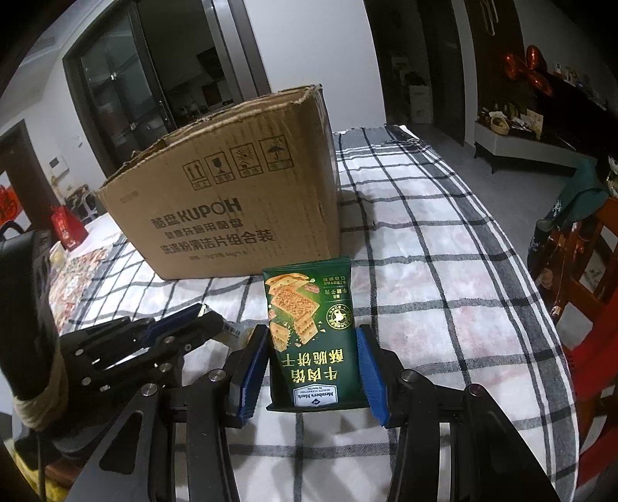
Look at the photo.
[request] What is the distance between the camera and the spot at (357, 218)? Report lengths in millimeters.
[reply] Maybe 267 mm.
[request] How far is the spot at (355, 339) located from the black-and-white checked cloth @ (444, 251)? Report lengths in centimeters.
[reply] Just about 15.0 cm.
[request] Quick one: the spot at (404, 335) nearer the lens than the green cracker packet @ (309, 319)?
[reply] Nope.
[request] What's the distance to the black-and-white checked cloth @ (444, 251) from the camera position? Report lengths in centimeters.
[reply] It's 20.6 cm away.
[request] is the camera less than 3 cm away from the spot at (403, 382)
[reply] Nope.
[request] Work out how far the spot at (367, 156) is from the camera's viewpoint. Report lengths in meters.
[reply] 0.390 m from the camera.
